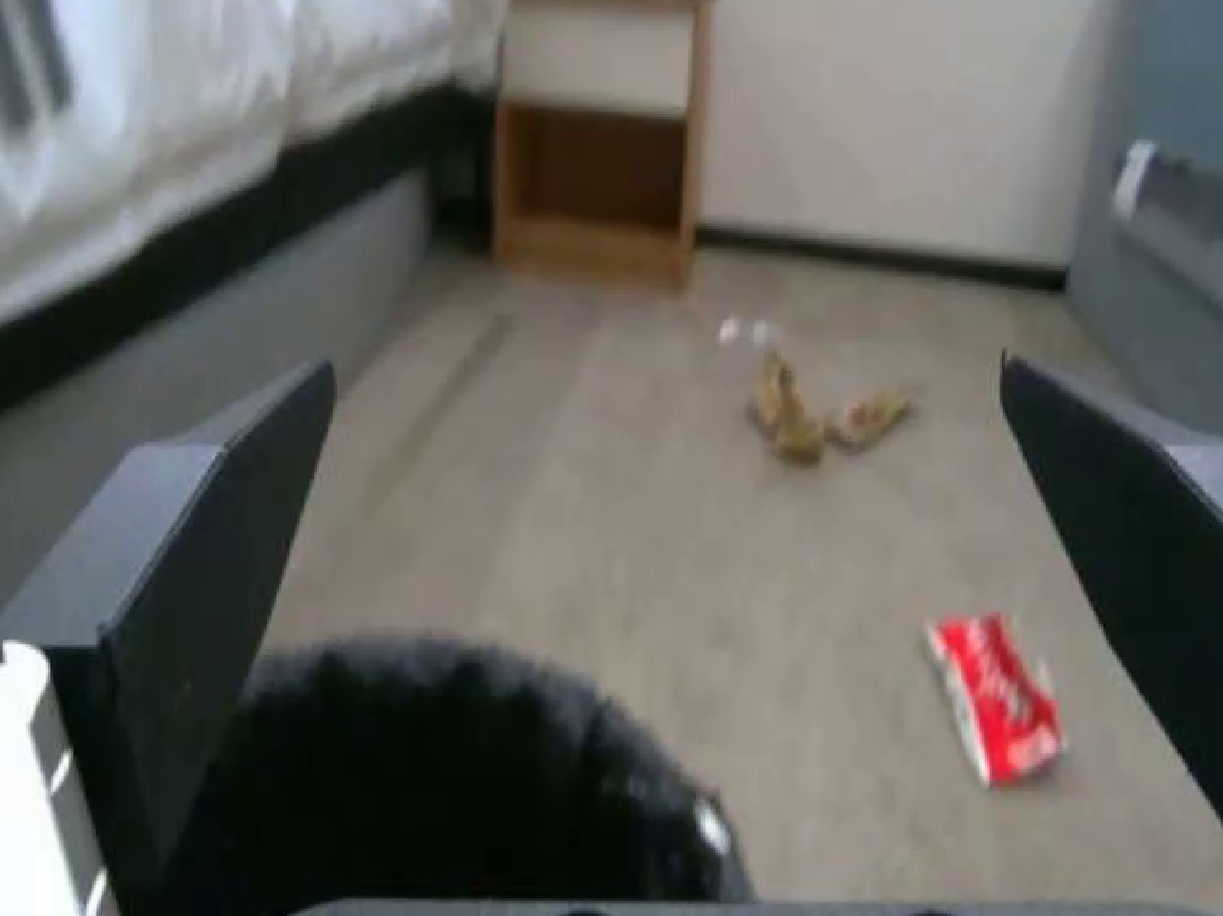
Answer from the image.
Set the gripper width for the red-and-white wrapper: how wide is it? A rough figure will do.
83 mm
